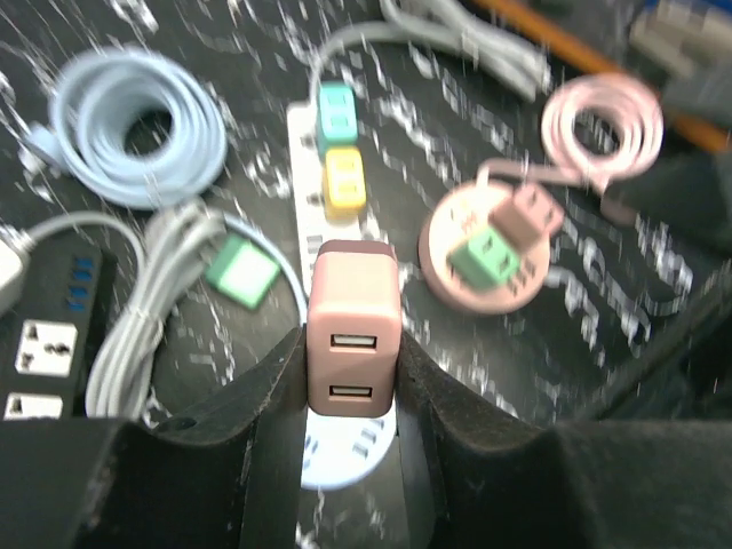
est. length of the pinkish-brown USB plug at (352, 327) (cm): 5
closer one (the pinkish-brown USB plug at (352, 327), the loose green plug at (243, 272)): pinkish-brown USB plug
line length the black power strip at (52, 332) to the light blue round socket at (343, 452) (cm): 22
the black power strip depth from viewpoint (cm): 31
